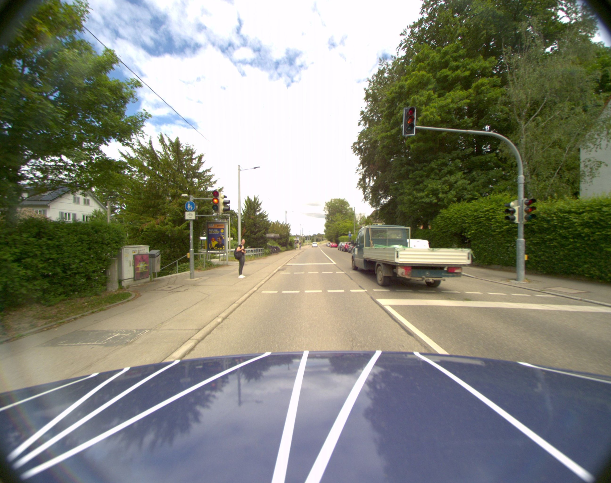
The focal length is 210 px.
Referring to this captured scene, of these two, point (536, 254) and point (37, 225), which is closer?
point (37, 225)

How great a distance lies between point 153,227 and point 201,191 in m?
3.66

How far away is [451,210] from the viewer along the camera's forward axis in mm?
14063

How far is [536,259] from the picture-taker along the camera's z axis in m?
9.11

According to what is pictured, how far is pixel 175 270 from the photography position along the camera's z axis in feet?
38.1

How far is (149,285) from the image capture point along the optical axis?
8.08m

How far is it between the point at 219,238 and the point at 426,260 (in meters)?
12.9

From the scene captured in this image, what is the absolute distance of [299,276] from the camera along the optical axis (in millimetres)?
10544

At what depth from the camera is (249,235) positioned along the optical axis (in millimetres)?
22980

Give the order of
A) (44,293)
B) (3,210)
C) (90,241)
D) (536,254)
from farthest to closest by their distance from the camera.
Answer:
(536,254), (90,241), (44,293), (3,210)

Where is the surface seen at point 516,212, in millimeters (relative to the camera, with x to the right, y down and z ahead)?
(7990, -1201, 8177)

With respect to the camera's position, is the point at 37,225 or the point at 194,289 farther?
the point at 194,289

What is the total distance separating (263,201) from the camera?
84.0ft

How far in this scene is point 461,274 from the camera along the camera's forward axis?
15.6 ft

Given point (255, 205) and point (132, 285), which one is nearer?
point (132, 285)

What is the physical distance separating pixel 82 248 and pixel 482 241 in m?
16.8

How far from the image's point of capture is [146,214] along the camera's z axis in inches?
519

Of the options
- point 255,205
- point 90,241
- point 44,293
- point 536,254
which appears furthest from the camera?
point 255,205

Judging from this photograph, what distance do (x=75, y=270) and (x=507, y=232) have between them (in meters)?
16.1

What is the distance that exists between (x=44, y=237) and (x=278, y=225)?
36.0m

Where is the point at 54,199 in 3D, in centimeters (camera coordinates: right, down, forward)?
(-622, -110, 528)

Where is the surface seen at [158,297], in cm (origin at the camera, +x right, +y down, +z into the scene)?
(-447, 164, 650)

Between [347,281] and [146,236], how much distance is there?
1039 centimetres
